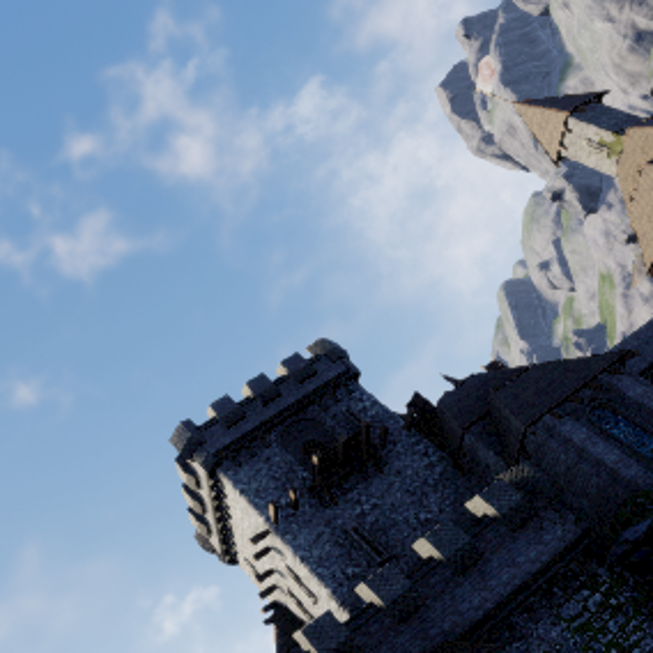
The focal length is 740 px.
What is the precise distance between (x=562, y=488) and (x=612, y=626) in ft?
18.9

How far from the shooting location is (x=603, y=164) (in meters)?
54.2

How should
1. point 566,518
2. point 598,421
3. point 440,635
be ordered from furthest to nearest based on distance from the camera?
point 598,421
point 566,518
point 440,635

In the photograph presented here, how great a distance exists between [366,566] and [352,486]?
4.52 meters

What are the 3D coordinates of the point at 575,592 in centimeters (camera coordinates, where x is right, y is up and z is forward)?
(877, -971, 2826)

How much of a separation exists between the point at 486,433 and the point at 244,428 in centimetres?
1250

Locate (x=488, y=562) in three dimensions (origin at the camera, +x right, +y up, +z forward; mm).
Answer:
(5806, -8881, 28619)

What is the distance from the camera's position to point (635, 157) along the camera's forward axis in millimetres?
49411

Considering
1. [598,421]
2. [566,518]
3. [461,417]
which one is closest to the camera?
[566,518]

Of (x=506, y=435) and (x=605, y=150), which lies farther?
(x=605, y=150)

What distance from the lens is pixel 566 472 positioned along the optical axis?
33.2m

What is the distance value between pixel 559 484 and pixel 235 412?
1701cm

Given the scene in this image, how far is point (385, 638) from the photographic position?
26.3 metres

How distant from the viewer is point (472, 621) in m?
26.8

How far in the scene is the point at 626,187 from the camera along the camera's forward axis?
167ft

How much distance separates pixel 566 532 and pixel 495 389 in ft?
32.1

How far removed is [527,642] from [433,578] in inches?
145

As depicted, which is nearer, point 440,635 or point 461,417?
point 440,635

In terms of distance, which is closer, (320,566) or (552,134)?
(320,566)

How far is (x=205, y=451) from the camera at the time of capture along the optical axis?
1531 inches

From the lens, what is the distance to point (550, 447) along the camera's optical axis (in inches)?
1309

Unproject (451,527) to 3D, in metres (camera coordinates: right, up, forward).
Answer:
(4.54, -7.76, 29.08)

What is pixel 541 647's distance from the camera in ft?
87.2
